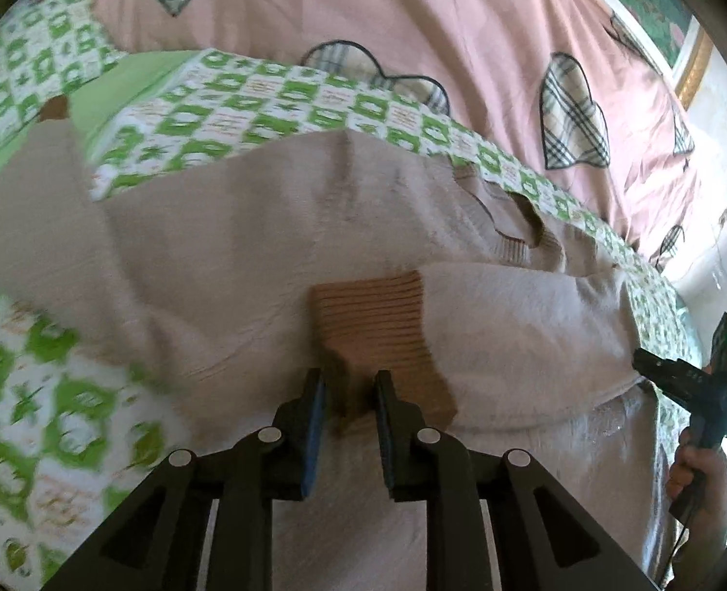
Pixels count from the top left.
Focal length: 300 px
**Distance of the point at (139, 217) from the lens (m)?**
The point at (139, 217) sits about 0.156 m away.

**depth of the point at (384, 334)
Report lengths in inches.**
The depth is 5.9 in.

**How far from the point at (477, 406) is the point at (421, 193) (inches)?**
Approximately 6.5 in.

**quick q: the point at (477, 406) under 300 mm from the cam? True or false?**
True

